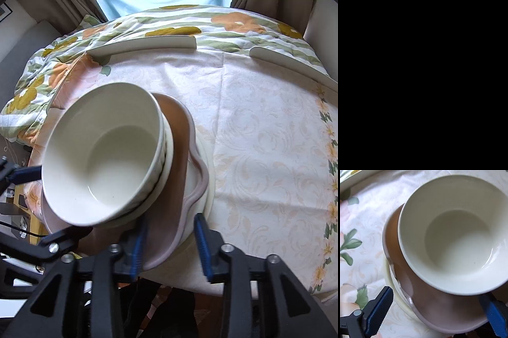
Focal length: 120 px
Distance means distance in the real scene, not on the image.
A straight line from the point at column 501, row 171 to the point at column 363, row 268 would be 404 mm long.
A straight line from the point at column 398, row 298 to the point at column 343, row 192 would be 321 mm long.
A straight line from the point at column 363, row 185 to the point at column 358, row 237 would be 153 mm long.
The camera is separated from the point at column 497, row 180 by 212 mm.
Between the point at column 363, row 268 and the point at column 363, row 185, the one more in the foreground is the point at column 363, row 268.
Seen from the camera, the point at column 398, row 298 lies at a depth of 170 mm.
